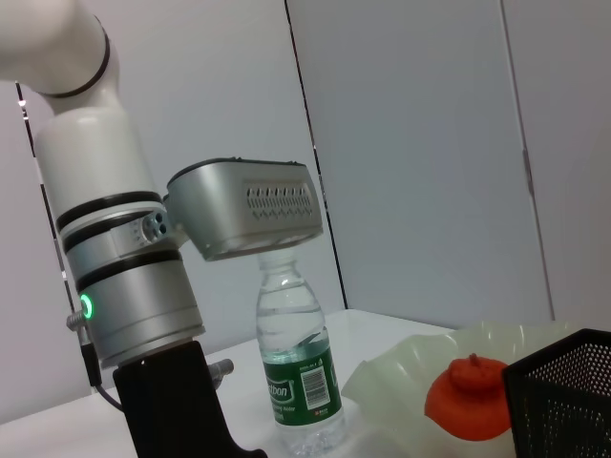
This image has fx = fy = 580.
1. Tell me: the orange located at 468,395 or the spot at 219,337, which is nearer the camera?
The orange located at 468,395.
